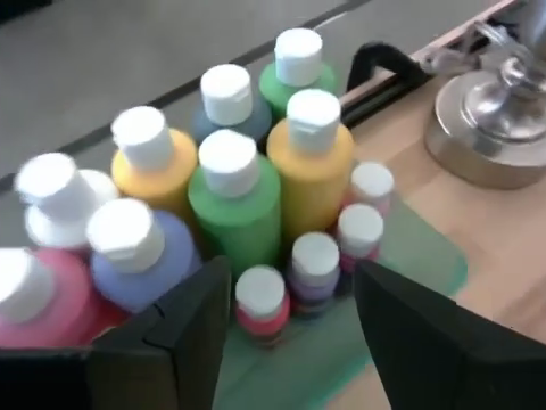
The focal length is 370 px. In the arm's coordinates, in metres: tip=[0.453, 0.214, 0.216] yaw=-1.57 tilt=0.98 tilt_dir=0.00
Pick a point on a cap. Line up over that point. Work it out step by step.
Cap: pixel (7, 280)
Going straight down, the gripper lands at: (274, 396)
Offset right in the picture ~ -0.111 m
Offset up in the picture ~ 0.015 m
Picture right, in the arm's axes = (cos(yaw), sin(yaw)) = (cos(-1.57), sin(-1.57)) = (0.001, -1.000)
Picture up, in the arm's axes = (-sin(yaw), cos(yaw)) = (1.000, 0.001)
Move = offset right * picture right + offset up * picture up = -0.111 * (0.001, -1.000) + 0.015 * (1.000, 0.001) = (0.015, 0.111) m
New position = tip + move = (0.453, 0.214) + (0.015, 0.111) = (0.468, 0.325) m
Length of the move = sqrt(0.015**2 + 0.111**2) = 0.112 m
Lined up before moving (within 0.02 m)? 0.112 >= 0.02, so no
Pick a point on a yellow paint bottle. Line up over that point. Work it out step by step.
Yellow paint bottle: pixel (309, 148)
Going straight down, the gripper lands at: (274, 396)
Offset right in the picture ~ 0.018 m
Offset up in the picture ~ 0.094 m
Picture right, in the arm's axes = (cos(yaw), sin(yaw)) = (cos(-1.57), sin(-1.57)) = (0.001, -1.000)
Picture up, in the arm's axes = (-sin(yaw), cos(yaw)) = (1.000, 0.001)
Move = offset right * picture right + offset up * picture up = 0.018 * (0.001, -1.000) + 0.094 * (1.000, 0.001) = (0.094, -0.018) m
New position = tip + move = (0.453, 0.214) + (0.094, -0.018) = (0.547, 0.196) m
Length of the move = sqrt(0.094**2 + (-0.018)**2) = 0.096 m
Lined up before moving (within 0.02 m)? 0.096 >= 0.02, so no
